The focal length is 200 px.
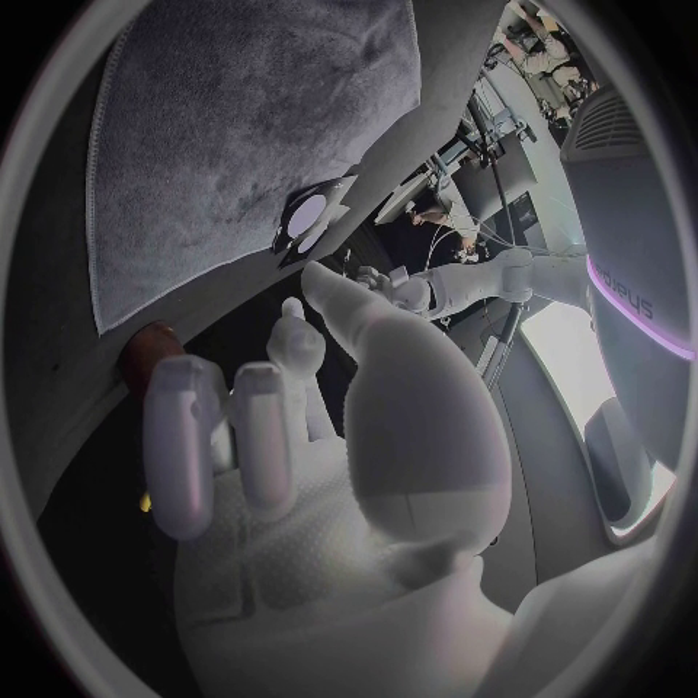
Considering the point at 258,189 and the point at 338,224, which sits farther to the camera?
the point at 338,224

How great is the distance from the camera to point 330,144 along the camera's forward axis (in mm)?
183

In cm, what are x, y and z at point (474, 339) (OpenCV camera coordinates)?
(188.5, -10.9, 245.4)

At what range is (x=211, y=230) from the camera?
0.500 ft

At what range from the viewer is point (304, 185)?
223 millimetres

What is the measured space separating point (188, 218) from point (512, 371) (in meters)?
2.529

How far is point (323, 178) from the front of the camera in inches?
9.42

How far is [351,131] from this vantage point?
0.183 metres

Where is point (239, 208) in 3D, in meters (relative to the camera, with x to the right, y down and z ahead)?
(-0.108, -0.115, 0.163)

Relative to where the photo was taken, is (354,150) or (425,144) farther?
(425,144)

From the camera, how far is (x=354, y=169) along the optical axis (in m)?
0.281

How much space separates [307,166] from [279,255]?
190mm

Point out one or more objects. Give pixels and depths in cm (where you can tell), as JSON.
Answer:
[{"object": "packet", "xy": [307, 217], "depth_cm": 30.6}, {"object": "mat", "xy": [249, 131]}]

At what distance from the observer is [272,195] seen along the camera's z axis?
0.190 meters

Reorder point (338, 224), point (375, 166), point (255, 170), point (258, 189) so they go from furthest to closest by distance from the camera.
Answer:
point (338, 224)
point (375, 166)
point (258, 189)
point (255, 170)

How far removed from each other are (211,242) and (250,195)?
2.23 inches

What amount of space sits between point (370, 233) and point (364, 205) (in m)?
2.131

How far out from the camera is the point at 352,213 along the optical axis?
496 millimetres
